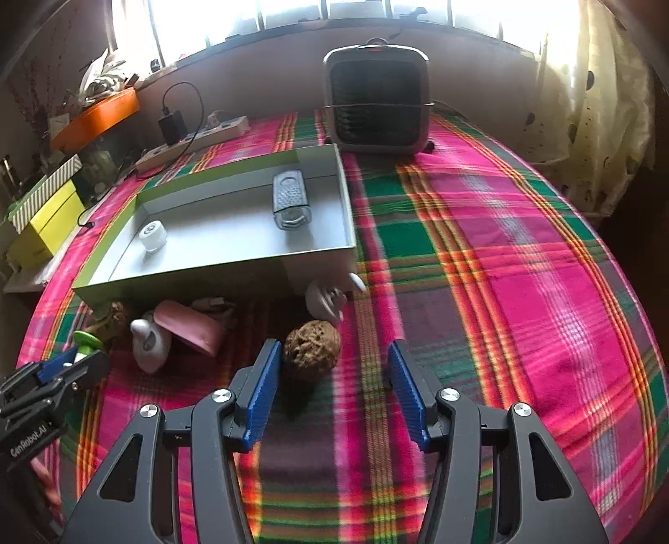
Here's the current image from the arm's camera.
Prompt: If the plaid cloth seen at column 502, row 291 stays put, which way does the walnut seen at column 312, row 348 go to reach it, right or left?
A) right B) left
Response: A)

Prompt: Quick one: the walnut wider than 0.015 meters?
A) Yes B) No
Response: A)

